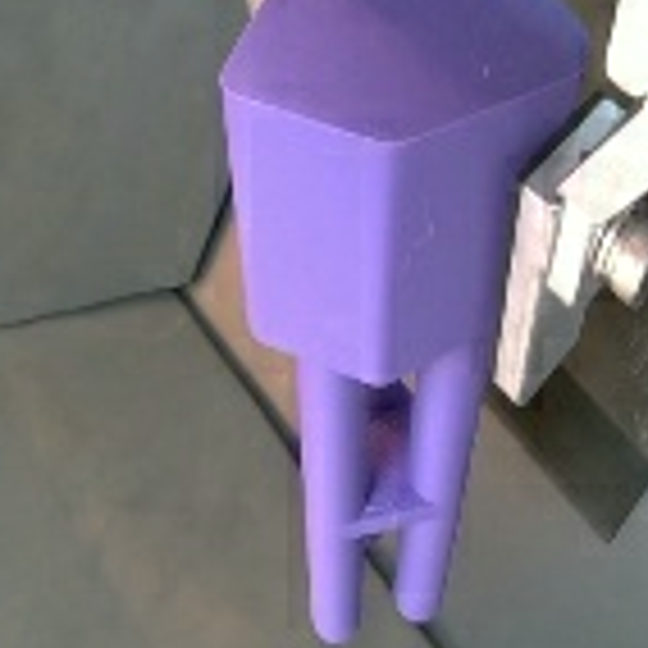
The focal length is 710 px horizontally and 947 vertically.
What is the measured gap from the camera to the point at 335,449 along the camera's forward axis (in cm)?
16.2

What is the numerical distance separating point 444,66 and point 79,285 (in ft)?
1.425

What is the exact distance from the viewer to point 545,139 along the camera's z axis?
4.89 inches

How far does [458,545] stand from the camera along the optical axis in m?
0.408

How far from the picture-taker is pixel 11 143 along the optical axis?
0.471 m

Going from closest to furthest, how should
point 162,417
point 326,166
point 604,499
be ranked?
point 326,166 → point 604,499 → point 162,417

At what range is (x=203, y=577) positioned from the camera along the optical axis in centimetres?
43.8

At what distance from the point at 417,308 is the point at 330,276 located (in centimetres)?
1.7

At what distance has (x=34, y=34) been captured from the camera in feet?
1.468

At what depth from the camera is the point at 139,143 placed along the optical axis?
1.559ft

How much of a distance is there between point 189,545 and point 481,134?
1.213ft

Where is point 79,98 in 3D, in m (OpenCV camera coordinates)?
(-0.151, -0.105, 0.462)

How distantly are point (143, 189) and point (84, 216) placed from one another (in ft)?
0.141

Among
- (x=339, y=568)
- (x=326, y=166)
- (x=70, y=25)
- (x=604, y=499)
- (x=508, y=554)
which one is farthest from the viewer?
(x=70, y=25)

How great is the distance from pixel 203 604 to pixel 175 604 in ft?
0.055

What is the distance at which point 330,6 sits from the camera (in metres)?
0.130

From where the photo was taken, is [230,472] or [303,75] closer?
[303,75]

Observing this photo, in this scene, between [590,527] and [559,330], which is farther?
[590,527]

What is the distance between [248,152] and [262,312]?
28 mm

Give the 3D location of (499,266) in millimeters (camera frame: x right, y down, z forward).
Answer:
(34, -8, 136)

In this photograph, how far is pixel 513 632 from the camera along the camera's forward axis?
391 millimetres

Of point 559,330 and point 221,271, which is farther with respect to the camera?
point 221,271

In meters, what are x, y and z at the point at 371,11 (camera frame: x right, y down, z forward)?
(0.009, -0.042, 0.129)
